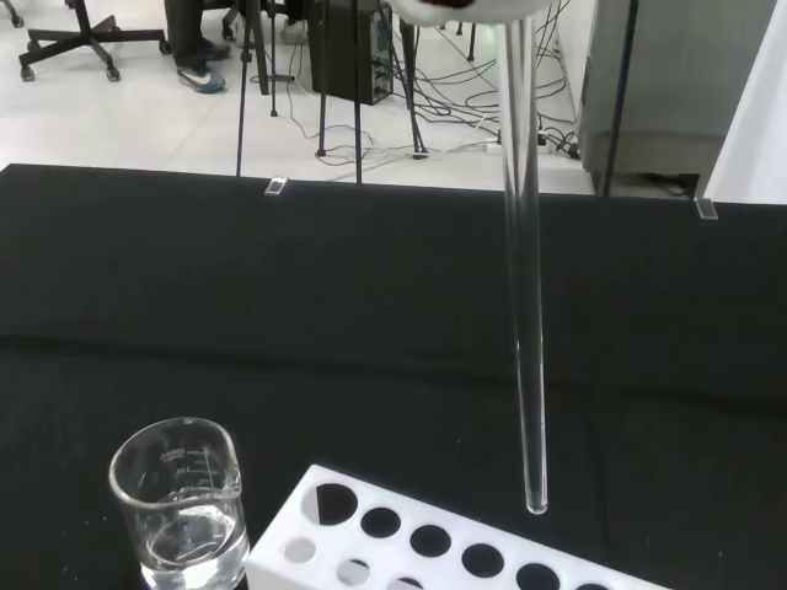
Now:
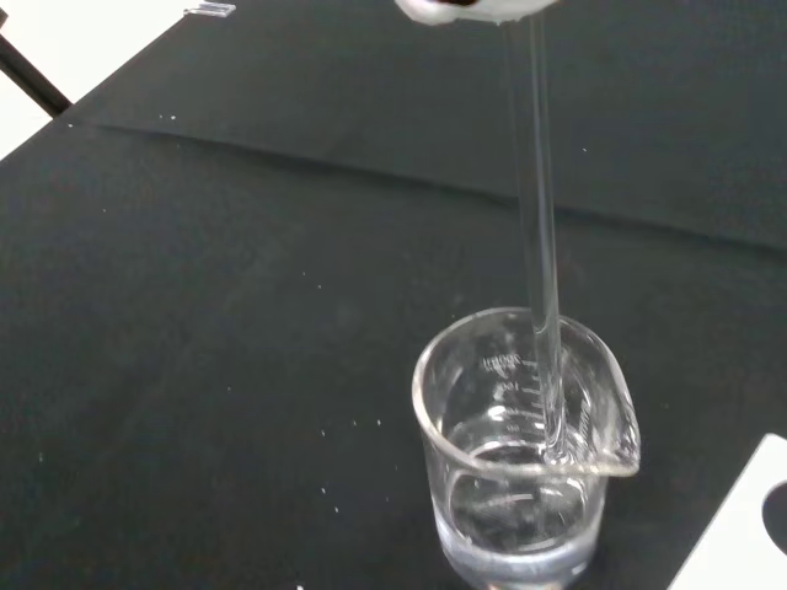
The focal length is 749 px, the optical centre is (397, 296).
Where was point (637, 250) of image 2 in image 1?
[286, 378]
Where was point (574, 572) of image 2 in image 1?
[235, 579]
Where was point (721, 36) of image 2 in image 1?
[346, 229]
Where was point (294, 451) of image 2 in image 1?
[44, 551]
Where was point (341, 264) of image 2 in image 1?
[75, 417]
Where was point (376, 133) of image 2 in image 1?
[101, 317]
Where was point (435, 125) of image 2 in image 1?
[147, 307]
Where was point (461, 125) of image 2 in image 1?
[167, 305]
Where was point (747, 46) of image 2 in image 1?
[362, 235]
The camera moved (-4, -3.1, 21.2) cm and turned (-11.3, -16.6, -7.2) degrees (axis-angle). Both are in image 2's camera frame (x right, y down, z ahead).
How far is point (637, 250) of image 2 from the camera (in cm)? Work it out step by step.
Same point in image 1: (286, 378)
Lens distortion: small
With the camera's turn undone = (286, 378) rotated by (11.3, 16.6, 7.2) degrees = (505, 228)
Shift in x = 505 - 637 = -132 px
Pixels from centre = 505 - 397 = 108 px
Depth = (focal length * move right - pixels from centre * move ahead) / shift = (749 * (-4) - 108 * 21.2) / (-132) = (-2996 - 2289.6) / (-132) = -5285.6 / (-132) = 40.0 cm
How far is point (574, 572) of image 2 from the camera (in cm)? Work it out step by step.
Same point in image 1: (235, 579)
Lens distortion: small
With the camera's turn undone = (235, 579) rotated by (11.3, 16.6, 7.2) degrees = (435, 407)
Shift in y = 407 - 572 = -165 px
Pixels from centre = 407 - 296 = 111 px
Depth = (focal length * move down - pixels from centre * move ahead) / shift = (749 * (-3.1) - 111 * 21.2) / (-165) = (-2321.9 - 2353.2) / (-165) = -4675.1 / (-165) = 28.3 cm
